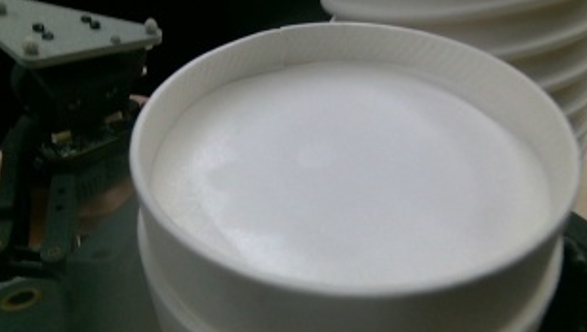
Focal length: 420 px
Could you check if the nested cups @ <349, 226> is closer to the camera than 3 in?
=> yes
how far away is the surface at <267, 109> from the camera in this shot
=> 3.3 in
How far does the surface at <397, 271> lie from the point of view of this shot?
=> 2.3 in
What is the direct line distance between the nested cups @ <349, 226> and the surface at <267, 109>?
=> 1.3 in
